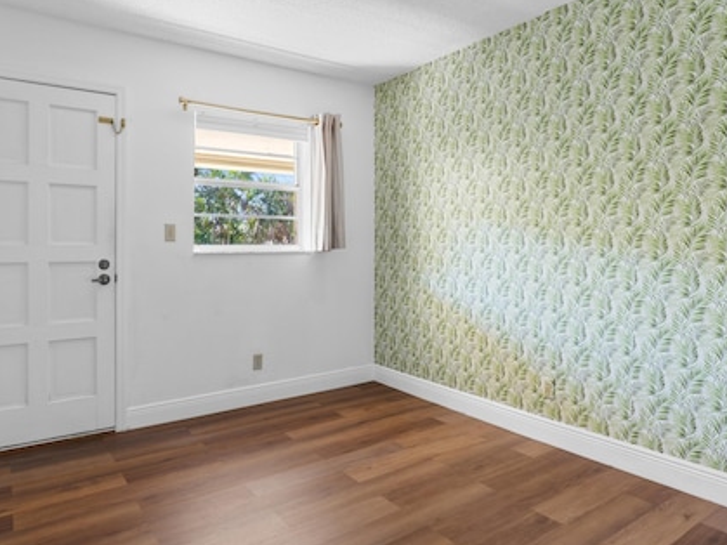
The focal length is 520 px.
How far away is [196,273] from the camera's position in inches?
139

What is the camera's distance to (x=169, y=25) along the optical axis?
303cm

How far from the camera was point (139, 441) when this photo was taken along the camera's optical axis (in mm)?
3141

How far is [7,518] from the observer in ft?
7.45

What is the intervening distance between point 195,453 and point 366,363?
185 centimetres

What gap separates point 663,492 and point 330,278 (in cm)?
252

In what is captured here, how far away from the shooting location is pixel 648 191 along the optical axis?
9.04 feet

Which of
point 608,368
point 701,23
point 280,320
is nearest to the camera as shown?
point 701,23

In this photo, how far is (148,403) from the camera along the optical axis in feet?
11.1

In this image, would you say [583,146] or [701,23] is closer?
[701,23]

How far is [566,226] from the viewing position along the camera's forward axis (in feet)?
10.3

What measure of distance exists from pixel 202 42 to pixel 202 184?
960 millimetres

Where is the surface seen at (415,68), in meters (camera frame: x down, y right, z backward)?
(-1.62, 0.40, -4.04)

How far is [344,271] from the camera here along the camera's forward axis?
14.2 feet

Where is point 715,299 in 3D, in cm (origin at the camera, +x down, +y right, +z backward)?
(12, 164, -257)

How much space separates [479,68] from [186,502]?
3172mm

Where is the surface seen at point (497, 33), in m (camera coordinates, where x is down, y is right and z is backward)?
(-1.59, 0.88, -3.41)

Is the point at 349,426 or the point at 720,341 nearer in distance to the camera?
the point at 720,341

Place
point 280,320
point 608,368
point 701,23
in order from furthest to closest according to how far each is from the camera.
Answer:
point 280,320
point 608,368
point 701,23

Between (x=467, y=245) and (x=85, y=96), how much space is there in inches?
106

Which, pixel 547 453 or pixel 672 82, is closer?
pixel 672 82

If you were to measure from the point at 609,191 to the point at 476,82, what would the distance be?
1254 mm

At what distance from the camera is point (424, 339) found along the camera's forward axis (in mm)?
4098
